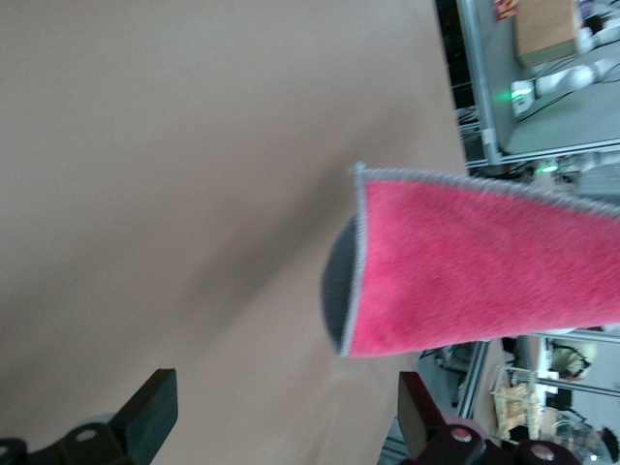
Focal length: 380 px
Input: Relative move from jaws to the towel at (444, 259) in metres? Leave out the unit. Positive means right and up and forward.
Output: [0.102, 0.038, 0.103]
